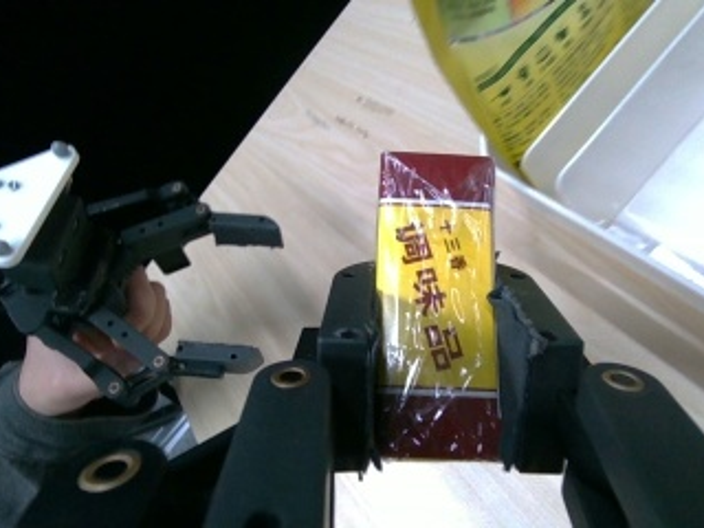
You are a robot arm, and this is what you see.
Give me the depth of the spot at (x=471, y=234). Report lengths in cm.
9.3 cm from the camera.

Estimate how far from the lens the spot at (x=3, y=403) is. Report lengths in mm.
The spot at (x=3, y=403) sits about 316 mm away.

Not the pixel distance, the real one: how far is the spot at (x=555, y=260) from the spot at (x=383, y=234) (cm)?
Just about 18.5 cm.

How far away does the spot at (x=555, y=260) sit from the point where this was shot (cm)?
Maybe 24.9 cm.

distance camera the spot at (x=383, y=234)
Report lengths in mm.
Roughly 95 mm.

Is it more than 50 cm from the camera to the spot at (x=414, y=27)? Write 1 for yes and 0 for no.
0

